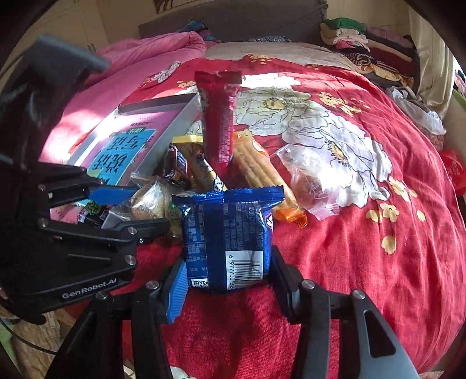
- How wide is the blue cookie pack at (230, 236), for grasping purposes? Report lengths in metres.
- roughly 0.050 metres
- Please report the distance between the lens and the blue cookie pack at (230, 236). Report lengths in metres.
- roughly 0.097 metres
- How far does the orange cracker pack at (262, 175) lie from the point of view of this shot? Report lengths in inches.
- roughly 5.2 inches
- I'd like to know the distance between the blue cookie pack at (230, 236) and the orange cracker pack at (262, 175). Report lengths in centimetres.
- roughly 5.8 centimetres
